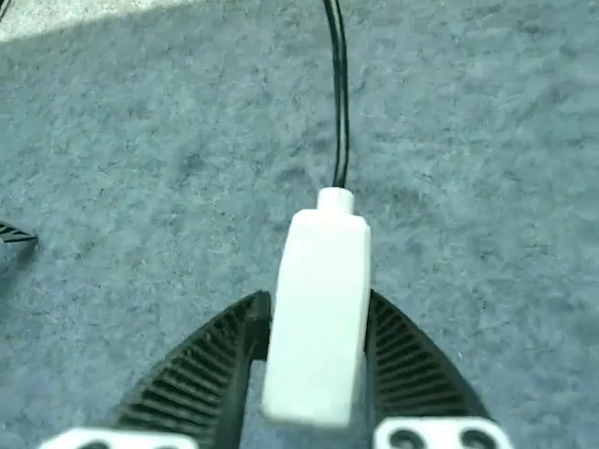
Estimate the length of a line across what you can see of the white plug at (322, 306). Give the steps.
Real size ≈ 2.4 cm
Edge pixels: (275, 300), (367, 313)
Size in pixels = √((367 - 275)² + (313 - 300)²) = 93 px
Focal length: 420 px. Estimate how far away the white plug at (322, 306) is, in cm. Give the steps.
Depth = focal length × real size / size in pixels = 420 × 2.4 / 93 = 10.8 cm
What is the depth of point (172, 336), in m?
0.183
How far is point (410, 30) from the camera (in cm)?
18.5
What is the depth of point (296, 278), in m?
0.112
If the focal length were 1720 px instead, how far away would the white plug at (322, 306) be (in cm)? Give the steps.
Depth = focal length × real size / size in pixels = 1720 × 2.4 / 93 = 44.4 cm
